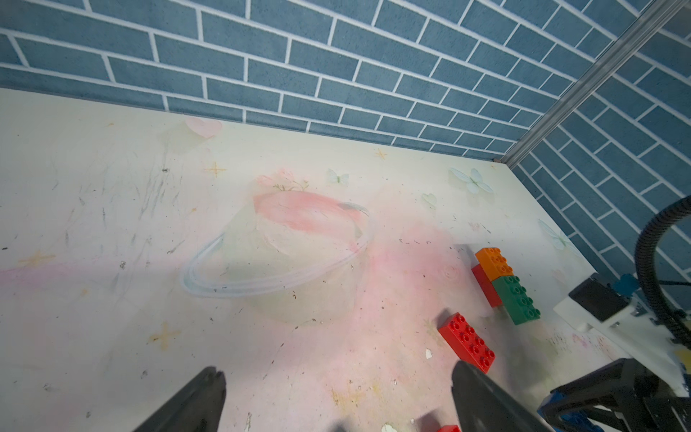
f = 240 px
Query: Would the small yellow cross at (x=166, y=333) remain out ahead of the end effector after it moves 1.9 inches forward? (Y/N)
Result: Y
Query: In this image, is the orange brick at (x=490, y=258) less than 7 inches from the tips of the fingers? (Y/N)
Result: N
Query: By how much, and which way, is the small yellow cross at (x=166, y=333) off to the side of the gripper?
Result: left: 6.2 inches
